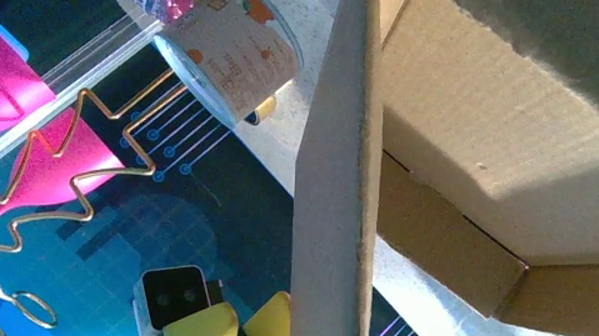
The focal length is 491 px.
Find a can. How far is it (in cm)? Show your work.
Location: (229, 44)
Edges: (196, 4), (271, 95)
Span in pixels = √((271 − 196)² + (95 − 4)²) = 118 px
True span ≈ 7.0 cm
Depth = focal length × true span / span in pixels = 491 × 7.0 / 118 = 29.1 cm
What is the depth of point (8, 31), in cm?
58.5
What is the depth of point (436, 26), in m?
0.177
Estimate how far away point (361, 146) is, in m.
0.081
